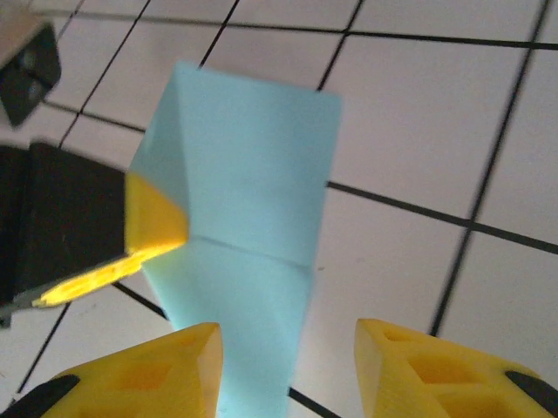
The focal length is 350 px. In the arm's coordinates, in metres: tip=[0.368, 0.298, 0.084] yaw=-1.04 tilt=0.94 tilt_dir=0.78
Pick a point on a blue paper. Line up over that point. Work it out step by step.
Blue paper: pixel (235, 147)
Spot straight below the gripper: (338, 351)
Gap right in the picture ≈ -0.052 m
Gap up in the picture ≈ 0.120 m
Picture right, in the arm's axes = (cos(yaw), sin(yaw)) = (cos(-1.04), sin(-1.04)) = (0.506, -0.862)
Picture up, in the arm's axes = (-sin(yaw), cos(yaw)) = (0.862, 0.506)
Move = gap right × picture right + gap up × picture up = -0.052 × (0.506, -0.862) + 0.120 × (0.862, 0.506) = (0.077, 0.106) m
Goal = tip + move = (0.368, 0.298) + (0.077, 0.106) = (0.445, 0.404) m
Distance to move = √(0.077² + 0.106²) = 0.131 m
Lined up before moving (within 0.02 m)? 0.131 ≥ 0.02, so no
